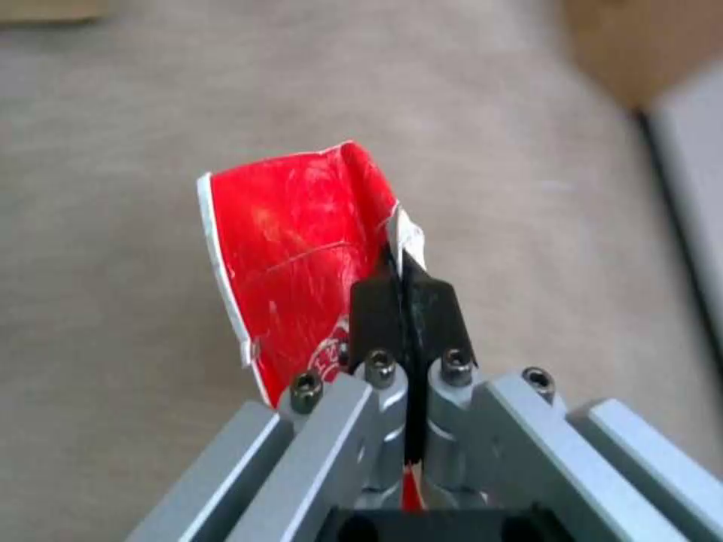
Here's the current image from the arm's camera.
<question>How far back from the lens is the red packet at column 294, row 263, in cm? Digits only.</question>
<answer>15.0</answer>
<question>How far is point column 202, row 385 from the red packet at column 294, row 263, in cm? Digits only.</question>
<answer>10.9</answer>
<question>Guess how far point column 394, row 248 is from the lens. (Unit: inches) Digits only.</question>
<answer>5.4</answer>
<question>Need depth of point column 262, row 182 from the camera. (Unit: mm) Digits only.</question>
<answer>156</answer>
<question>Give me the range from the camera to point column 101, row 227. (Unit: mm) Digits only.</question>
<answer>207</answer>
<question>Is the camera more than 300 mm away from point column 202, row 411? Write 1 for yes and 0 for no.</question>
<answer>0</answer>
